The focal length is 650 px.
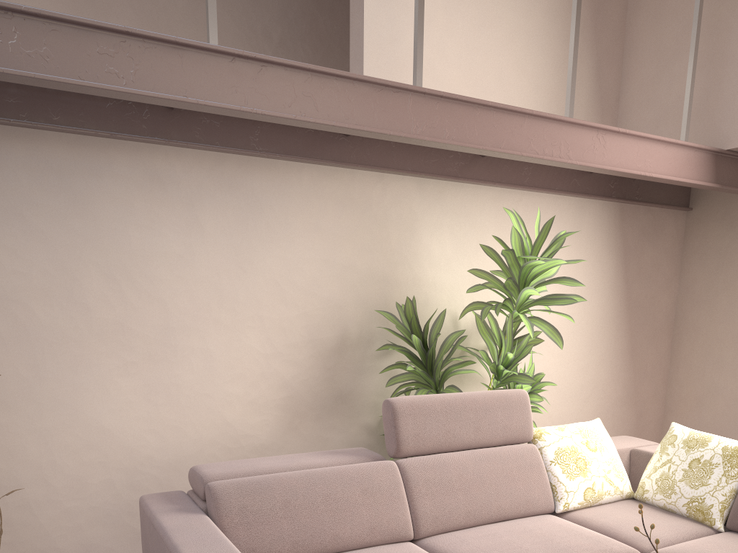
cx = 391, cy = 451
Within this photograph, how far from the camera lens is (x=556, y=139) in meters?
3.17

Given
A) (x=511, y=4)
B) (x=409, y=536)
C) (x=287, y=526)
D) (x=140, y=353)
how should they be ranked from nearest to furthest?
(x=287, y=526) → (x=409, y=536) → (x=140, y=353) → (x=511, y=4)

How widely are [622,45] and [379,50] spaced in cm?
184

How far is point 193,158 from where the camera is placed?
304 centimetres

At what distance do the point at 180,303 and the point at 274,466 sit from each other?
1.08 meters

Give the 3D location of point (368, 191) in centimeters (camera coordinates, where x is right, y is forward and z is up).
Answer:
(-12, 350, 139)

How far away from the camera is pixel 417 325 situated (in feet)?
11.1

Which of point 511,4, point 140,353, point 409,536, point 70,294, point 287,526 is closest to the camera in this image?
point 287,526

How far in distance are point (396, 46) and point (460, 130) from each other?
1.01 m

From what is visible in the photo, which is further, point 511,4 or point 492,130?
point 511,4

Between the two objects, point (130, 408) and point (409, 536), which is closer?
point (409, 536)

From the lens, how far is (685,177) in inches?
144

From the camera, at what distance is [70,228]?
2850 mm

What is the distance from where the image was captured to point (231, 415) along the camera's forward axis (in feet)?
11.1

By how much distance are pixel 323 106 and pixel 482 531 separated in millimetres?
1847

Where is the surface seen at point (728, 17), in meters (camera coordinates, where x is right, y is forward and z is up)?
(1.89, 3.67, 2.44)

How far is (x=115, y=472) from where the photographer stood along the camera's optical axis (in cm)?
315

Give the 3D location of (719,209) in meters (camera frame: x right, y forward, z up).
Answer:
(2.28, 4.53, 1.68)

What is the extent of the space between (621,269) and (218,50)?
314 centimetres

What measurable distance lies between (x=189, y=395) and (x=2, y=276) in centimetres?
93

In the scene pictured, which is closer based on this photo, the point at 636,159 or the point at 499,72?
the point at 636,159

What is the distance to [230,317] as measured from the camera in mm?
3270

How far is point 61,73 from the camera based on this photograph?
214 cm
